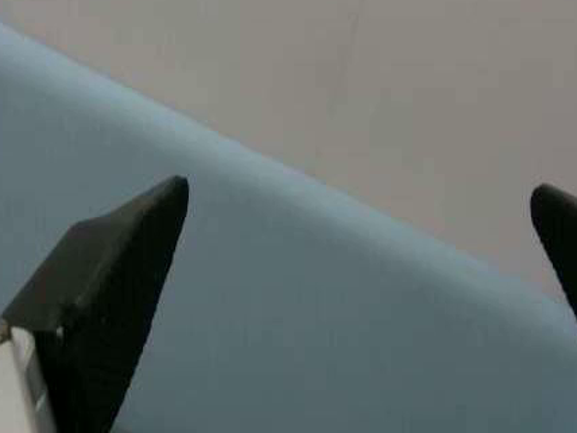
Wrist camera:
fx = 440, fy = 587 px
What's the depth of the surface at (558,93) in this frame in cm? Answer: ~74.5 cm
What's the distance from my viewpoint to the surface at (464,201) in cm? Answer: ~76.4 cm
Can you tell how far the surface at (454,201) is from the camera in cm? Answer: ~76.4 cm
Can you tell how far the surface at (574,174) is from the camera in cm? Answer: ~76.2 cm
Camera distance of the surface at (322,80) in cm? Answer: ~73.9 cm
